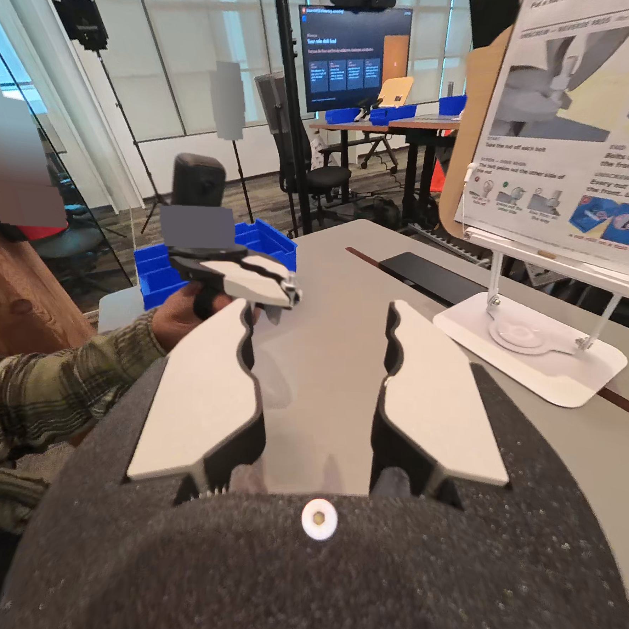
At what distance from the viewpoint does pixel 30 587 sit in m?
0.044

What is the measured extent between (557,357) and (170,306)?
0.510 meters

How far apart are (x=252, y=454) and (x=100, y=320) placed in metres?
0.674

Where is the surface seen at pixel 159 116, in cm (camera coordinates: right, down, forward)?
(-218.2, -277.3, 415.4)

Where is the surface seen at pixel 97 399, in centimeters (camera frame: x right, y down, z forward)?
(-24.3, 9.6, 32.4)

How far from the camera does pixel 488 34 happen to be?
1.570m

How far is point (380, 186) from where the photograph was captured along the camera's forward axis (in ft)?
13.438

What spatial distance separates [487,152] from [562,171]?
0.316 feet

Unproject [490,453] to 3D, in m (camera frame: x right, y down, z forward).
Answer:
(0.040, 0.031, 0.062)

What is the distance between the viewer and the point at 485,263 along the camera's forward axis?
6.634ft

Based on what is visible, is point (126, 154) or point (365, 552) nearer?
point (365, 552)

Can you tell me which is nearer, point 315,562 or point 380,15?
point 315,562

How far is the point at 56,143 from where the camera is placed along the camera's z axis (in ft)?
11.726

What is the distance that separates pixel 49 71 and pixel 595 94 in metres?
5.124

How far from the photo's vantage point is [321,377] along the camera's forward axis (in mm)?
421

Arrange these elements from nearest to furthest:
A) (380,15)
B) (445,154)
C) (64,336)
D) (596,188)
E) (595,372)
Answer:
(596,188)
(595,372)
(64,336)
(445,154)
(380,15)

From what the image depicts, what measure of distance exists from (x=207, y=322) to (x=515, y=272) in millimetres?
2216

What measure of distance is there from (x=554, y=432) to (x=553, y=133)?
1.090ft

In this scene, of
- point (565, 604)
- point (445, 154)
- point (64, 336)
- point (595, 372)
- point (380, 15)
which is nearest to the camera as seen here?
point (565, 604)

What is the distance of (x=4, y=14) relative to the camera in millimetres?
3024

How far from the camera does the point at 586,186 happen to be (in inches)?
11.41

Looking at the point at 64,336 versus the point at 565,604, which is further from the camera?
the point at 64,336

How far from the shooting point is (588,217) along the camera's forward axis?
0.293 metres
